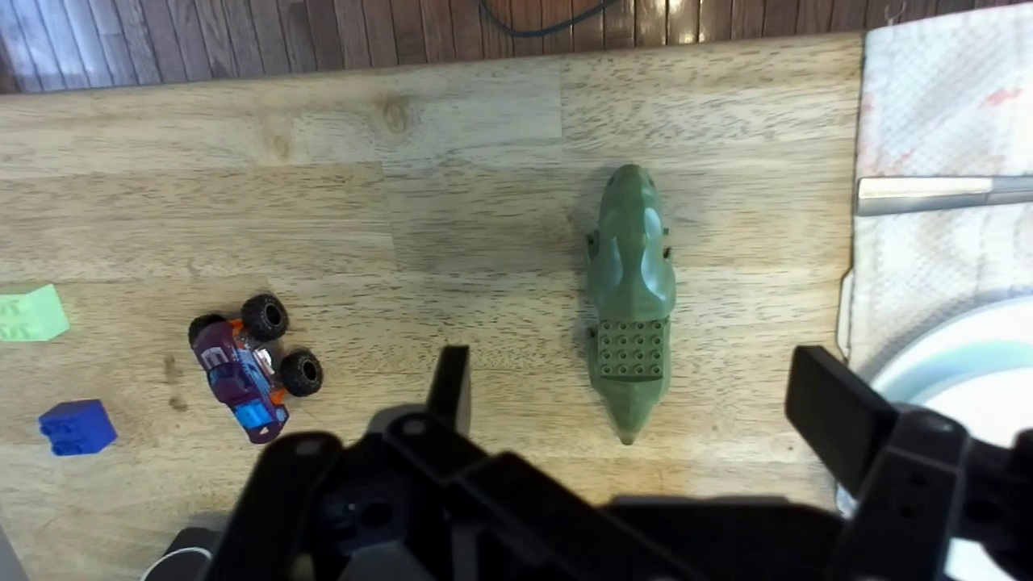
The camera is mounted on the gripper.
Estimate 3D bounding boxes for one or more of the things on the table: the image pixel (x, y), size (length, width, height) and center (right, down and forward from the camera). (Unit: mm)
green toy crocodile: [631, 281]; [138, 39, 54]; [58, 6, 303] mm

